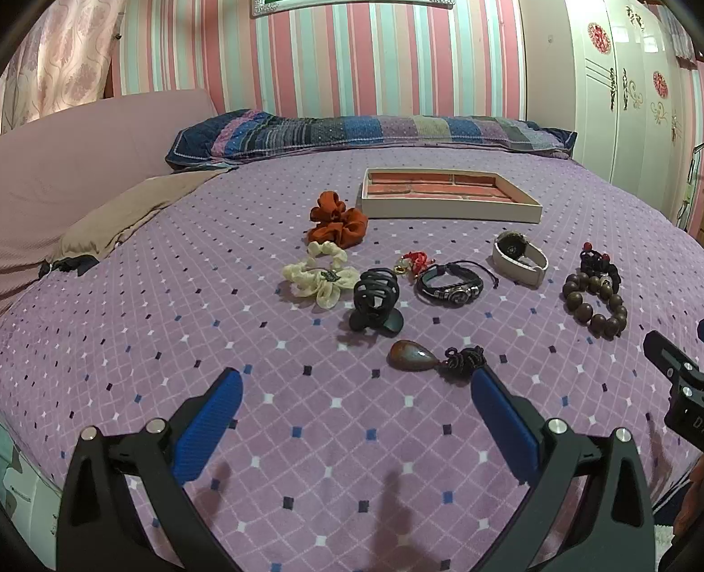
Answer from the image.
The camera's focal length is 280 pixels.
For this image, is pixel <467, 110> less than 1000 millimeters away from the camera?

No.

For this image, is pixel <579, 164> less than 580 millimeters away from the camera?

No.

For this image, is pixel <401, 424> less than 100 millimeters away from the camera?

No.

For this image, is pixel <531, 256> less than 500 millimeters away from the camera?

Yes.

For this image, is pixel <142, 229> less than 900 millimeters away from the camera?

Yes.

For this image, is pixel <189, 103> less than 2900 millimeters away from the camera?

Yes.

